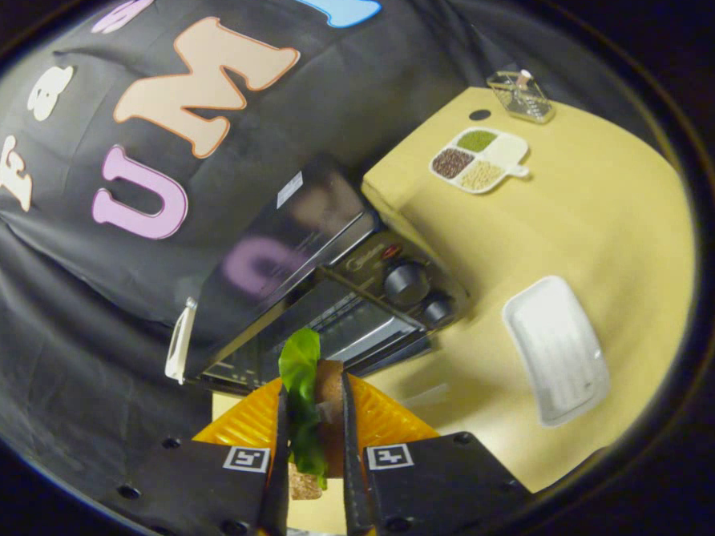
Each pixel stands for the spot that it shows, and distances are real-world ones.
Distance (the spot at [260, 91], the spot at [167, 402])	1077 millimetres
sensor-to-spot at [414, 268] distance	170 millimetres
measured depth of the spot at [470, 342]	282 millimetres
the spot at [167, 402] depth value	593 millimetres
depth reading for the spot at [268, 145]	533 millimetres
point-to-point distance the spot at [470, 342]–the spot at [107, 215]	905 millimetres
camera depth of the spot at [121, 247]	561 millimetres
